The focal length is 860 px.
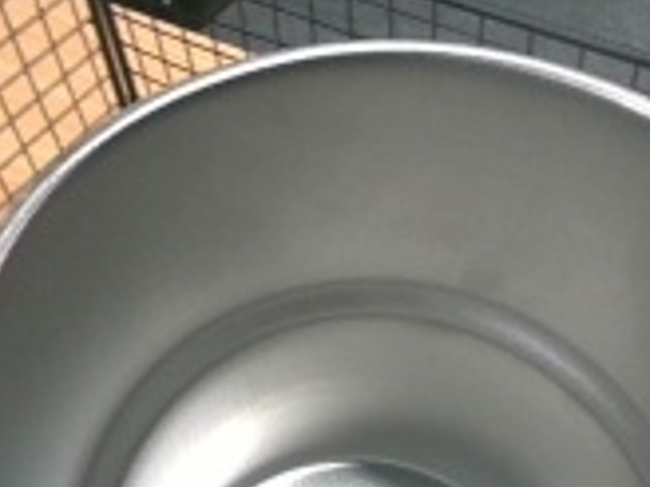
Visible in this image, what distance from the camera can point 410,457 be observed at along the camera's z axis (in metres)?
0.115

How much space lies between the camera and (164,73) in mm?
454

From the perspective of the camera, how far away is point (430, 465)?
11.5 centimetres

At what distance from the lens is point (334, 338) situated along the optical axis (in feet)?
0.351

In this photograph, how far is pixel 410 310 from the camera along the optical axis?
0.106 meters

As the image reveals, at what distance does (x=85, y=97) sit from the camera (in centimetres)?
45.3
